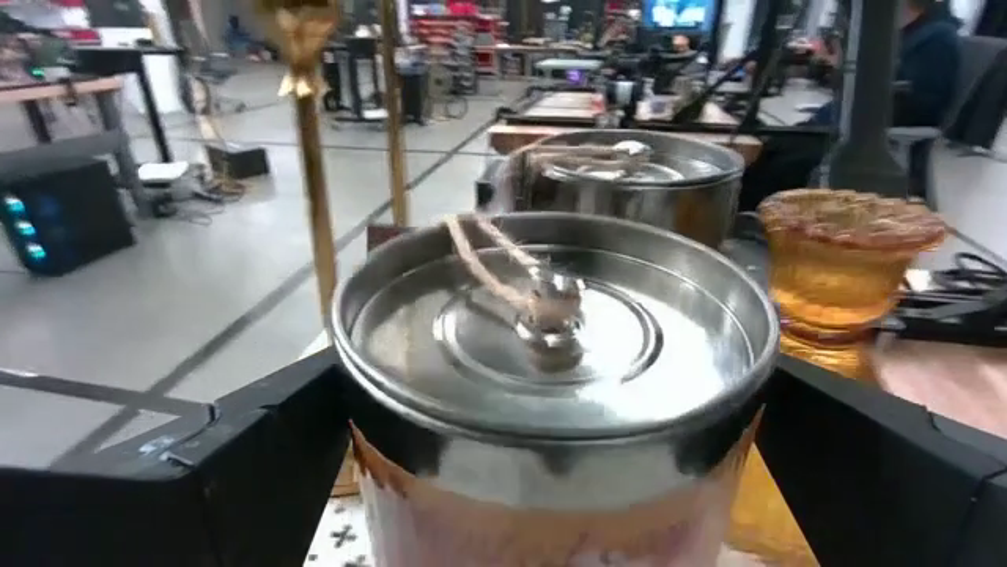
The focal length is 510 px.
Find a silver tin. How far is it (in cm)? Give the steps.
Position in the image: (680, 197)
Edge pixels: (510, 161), (737, 197)
Span in the image = √((737 - 510)² + (197 - 161)²) = 230 px
Actual span ≈ 7.7 cm
Depth = focal length · actual span / span in the image = 510 · 7.7 / 230 = 17.1 cm
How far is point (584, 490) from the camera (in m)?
0.071
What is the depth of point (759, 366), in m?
0.081
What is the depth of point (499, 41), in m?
5.060
